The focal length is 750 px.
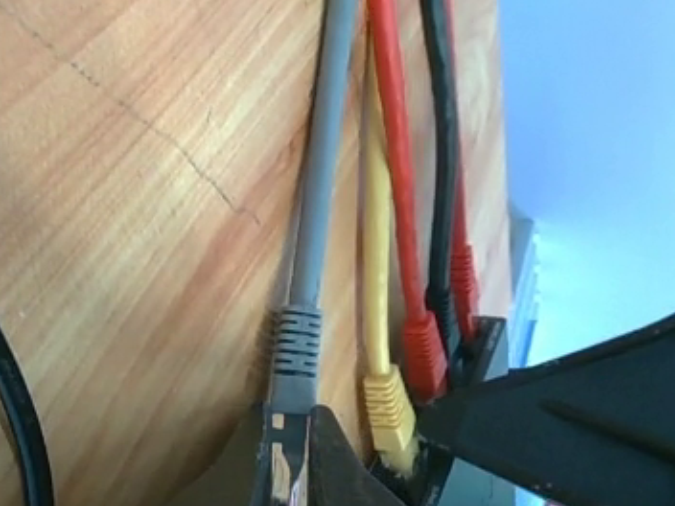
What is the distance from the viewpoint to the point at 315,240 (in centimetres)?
16.3

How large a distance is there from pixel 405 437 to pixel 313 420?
90 millimetres

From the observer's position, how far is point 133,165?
11.0cm

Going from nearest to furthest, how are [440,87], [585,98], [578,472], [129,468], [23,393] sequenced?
[23,393]
[129,468]
[578,472]
[440,87]
[585,98]

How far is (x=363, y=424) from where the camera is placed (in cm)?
21.9

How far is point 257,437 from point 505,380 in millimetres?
105

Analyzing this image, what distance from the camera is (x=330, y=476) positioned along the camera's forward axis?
0.354 feet

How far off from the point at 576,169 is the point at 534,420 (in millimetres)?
293

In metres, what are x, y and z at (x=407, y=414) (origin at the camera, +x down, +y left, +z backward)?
(0.049, -0.021, -0.223)

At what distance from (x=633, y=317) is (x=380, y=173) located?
407 mm

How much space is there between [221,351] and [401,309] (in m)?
0.112

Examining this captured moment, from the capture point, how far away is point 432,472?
0.223 metres

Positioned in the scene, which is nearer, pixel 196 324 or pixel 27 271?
pixel 27 271

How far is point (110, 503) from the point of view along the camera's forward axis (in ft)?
0.358

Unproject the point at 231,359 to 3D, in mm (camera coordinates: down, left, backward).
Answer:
(20, 20, -141)

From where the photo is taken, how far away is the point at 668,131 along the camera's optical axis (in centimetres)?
43.3

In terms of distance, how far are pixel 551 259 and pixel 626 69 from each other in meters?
0.152

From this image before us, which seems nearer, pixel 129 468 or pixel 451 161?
pixel 129 468

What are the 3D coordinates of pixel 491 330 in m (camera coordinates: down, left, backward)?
(0.029, -0.056, -0.275)

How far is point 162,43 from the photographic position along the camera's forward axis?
0.378 feet

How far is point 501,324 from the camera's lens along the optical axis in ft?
0.921

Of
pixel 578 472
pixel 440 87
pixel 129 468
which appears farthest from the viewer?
pixel 440 87

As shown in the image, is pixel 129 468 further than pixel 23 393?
Yes
